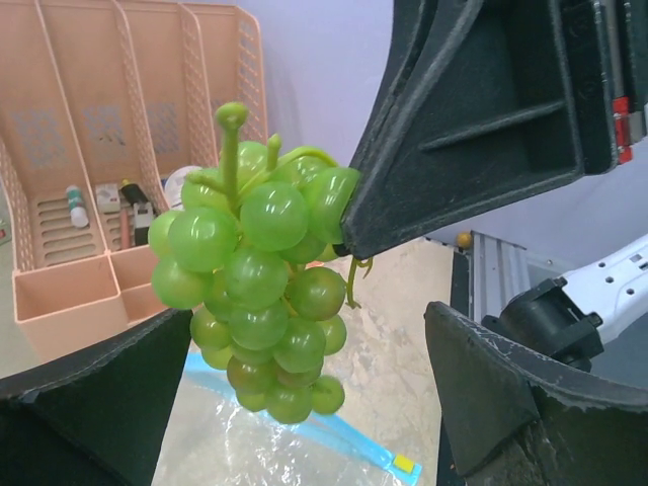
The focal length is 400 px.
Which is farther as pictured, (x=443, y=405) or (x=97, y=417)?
(x=443, y=405)

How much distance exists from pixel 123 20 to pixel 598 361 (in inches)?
29.56

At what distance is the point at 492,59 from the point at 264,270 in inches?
3.77

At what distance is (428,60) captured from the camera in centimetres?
11.3

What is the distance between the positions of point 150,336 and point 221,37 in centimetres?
57.0

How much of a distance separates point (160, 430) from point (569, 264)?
72.3 centimetres

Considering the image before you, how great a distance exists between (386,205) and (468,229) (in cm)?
63.4

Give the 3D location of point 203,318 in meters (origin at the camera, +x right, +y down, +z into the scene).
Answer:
(-0.042, 0.024, 0.130)

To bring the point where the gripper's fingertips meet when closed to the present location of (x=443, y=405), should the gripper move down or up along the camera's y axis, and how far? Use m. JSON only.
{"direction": "down", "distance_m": 0.027}

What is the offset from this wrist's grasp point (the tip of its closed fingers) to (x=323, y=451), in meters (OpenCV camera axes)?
(0.003, 0.177, 0.238)

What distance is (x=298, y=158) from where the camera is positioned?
11.6cm

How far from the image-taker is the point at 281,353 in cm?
12.1

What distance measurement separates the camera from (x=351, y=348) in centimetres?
48.2

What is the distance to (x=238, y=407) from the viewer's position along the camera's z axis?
15.89 inches

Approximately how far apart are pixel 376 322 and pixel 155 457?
423 mm

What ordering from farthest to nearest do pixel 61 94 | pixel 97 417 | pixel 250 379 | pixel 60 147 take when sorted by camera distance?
pixel 60 147 → pixel 61 94 → pixel 250 379 → pixel 97 417

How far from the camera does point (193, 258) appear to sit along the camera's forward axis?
0.340 feet

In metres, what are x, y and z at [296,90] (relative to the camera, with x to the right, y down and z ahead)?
(-0.053, -0.250, 0.630)

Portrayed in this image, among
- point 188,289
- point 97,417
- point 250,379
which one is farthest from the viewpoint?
point 250,379

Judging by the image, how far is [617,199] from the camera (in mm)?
588

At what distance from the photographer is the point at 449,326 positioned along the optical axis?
0.400ft

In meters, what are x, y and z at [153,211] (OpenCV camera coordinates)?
(-0.254, -0.051, 0.566)

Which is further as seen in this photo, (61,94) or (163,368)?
(61,94)

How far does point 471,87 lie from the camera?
0.12 metres

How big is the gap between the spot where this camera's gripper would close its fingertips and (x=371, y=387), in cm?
33.4

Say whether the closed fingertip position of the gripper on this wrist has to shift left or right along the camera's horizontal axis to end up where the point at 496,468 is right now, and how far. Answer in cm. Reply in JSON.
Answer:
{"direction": "right", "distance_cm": 4.7}

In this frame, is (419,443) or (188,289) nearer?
(188,289)
